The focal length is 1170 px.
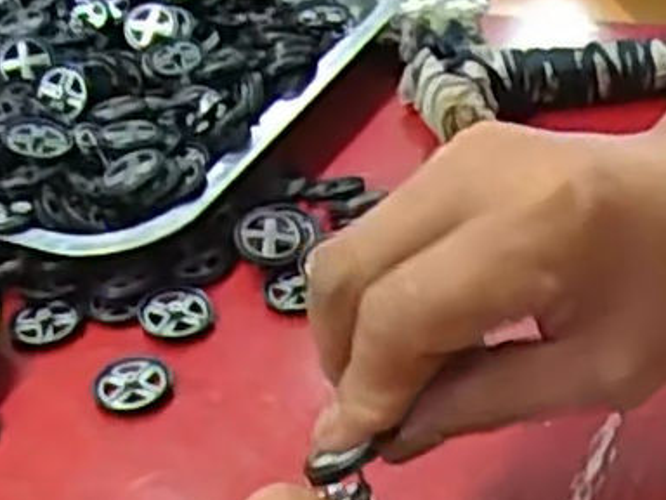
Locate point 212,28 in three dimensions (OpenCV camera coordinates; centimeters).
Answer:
(-6.1, -11.2, 59.3)

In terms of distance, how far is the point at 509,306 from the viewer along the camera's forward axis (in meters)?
0.280

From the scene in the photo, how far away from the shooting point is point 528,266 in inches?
10.86

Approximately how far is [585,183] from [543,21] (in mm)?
375

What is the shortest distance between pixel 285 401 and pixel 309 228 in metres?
0.087

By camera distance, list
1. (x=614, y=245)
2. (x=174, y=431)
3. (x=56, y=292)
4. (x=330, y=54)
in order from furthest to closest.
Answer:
1. (x=330, y=54)
2. (x=56, y=292)
3. (x=174, y=431)
4. (x=614, y=245)

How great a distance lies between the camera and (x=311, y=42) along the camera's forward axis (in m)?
0.546

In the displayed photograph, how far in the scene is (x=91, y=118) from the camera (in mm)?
504

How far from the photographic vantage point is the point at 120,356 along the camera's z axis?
431 mm

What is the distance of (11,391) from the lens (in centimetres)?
42.2

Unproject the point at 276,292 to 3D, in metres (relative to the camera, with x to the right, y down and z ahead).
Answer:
(-0.022, 0.016, 0.454)

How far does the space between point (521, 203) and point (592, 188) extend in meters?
0.018

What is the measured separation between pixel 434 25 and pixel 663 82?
10.9cm

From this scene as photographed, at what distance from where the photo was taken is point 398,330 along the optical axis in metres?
0.281

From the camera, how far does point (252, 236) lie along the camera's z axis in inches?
18.10

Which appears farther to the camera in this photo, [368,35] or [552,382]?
[368,35]

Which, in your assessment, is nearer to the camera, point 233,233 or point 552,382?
point 552,382

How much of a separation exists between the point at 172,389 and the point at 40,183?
0.356 feet

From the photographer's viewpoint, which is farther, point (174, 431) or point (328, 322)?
point (174, 431)

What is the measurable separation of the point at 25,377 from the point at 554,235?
0.231 m

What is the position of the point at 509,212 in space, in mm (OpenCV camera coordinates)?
(42, -9, 279)

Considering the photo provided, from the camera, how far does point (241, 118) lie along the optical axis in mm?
497

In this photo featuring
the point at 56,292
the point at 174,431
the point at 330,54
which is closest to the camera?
the point at 174,431
